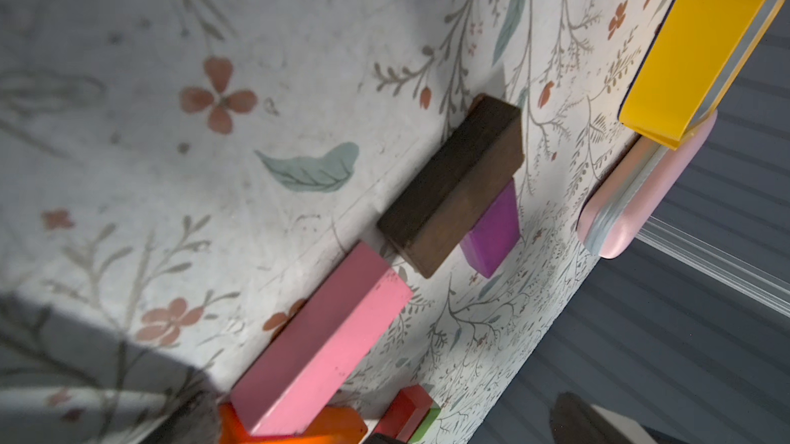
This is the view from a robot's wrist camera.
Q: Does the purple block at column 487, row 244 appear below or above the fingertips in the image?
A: above
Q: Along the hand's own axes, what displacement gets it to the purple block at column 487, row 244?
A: 4.6 cm to the right / 0.8 cm up / 7.1 cm forward
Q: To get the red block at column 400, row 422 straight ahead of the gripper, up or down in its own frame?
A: down
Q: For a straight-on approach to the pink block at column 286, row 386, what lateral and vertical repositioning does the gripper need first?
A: 3.0 cm to the left / 0.3 cm up
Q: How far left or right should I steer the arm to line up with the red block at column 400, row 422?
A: 0.8 cm to the right
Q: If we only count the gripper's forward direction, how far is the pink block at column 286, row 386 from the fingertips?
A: 0.5 cm
